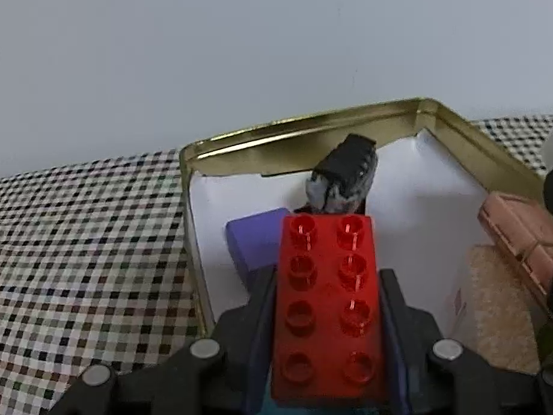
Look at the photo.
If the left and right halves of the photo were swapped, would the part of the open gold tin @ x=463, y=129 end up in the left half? Yes
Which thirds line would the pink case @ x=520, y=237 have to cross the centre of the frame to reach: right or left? Left
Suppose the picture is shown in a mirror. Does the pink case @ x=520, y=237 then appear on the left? Yes
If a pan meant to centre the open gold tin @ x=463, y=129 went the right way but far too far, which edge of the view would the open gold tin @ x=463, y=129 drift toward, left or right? Left
